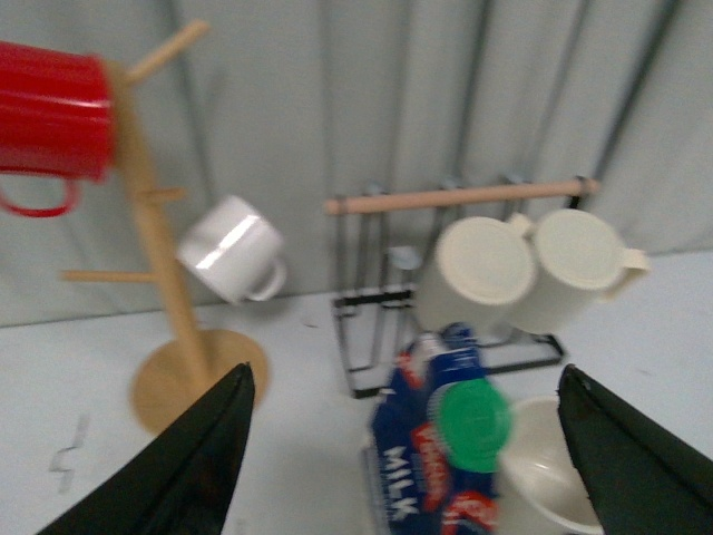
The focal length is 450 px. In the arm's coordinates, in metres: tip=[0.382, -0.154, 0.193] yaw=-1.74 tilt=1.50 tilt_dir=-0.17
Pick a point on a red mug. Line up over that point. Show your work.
Red mug: pixel (50, 110)
Spot straight below the gripper: below the picture
Offset right in the picture ~ -0.157 m
Offset up in the picture ~ 0.147 m
Picture right, in the arm's axes = (cos(yaw), sin(yaw)) = (cos(-1.74), sin(-1.74)) = (-0.168, -0.986)
Picture up, in the arm's axes = (-sin(yaw), cos(yaw)) = (0.986, -0.168)
Move = offset right * picture right + offset up * picture up = -0.157 * (-0.168, -0.986) + 0.147 * (0.986, -0.168) = (0.171, 0.130) m
Target = tip + move = (0.382, -0.154) + (0.171, 0.130) = (0.553, -0.024) m
Length of the move = sqrt(0.171**2 + 0.130**2) = 0.215 m
Already lined up (within 0.02 m)? 0.215 >= 0.02, so no
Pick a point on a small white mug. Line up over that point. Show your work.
Small white mug: pixel (231, 252)
Spot straight below the gripper: below the picture
Offset right in the picture ~ -0.099 m
Offset up in the picture ~ 0.217 m
Picture right, in the arm's axes = (cos(yaw), sin(yaw)) = (cos(-1.74), sin(-1.74)) = (-0.168, -0.986)
Picture up, in the arm's axes = (-sin(yaw), cos(yaw)) = (0.986, -0.168)
Move = offset right * picture right + offset up * picture up = -0.099 * (-0.168, -0.986) + 0.217 * (0.986, -0.168) = (0.231, 0.061) m
Target = tip + move = (0.382, -0.154) + (0.231, 0.061) = (0.613, -0.093) m
Length of the move = sqrt(0.231**2 + 0.061**2) = 0.239 m
Already lined up (within 0.02 m)? 0.239 >= 0.02, so no
